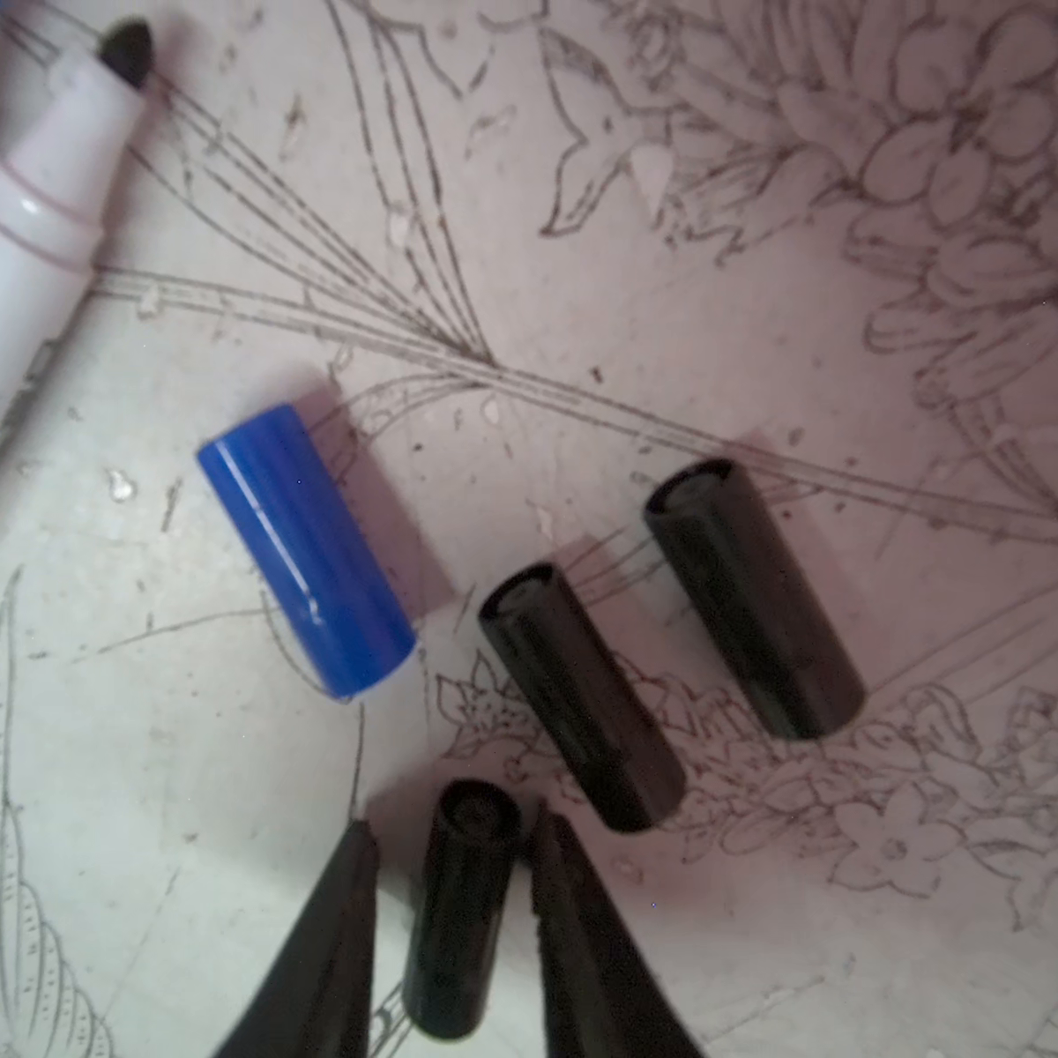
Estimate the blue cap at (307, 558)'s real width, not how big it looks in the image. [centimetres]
1.3
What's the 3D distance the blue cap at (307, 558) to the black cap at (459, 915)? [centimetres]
5.4
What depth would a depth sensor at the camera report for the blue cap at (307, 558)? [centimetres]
7.3
